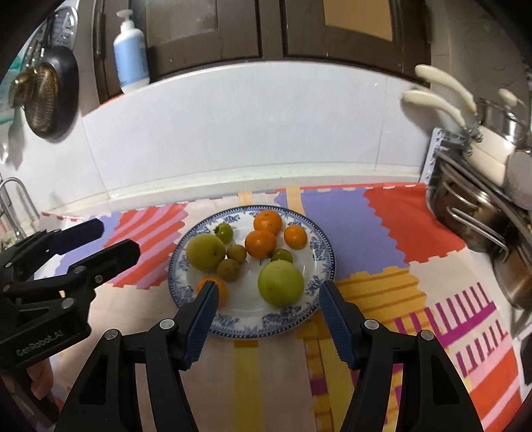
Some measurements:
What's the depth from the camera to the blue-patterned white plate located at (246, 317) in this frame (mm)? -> The camera is separated from the blue-patterned white plate located at (246, 317) by 201mm.
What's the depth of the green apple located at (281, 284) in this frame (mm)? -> The camera is separated from the green apple located at (281, 284) by 196mm.
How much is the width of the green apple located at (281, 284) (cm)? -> From the image, the width of the green apple located at (281, 284) is estimated at 4.8cm.
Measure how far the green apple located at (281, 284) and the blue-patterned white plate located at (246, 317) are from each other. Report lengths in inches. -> The distance of the green apple located at (281, 284) from the blue-patterned white plate located at (246, 317) is about 2.1in.
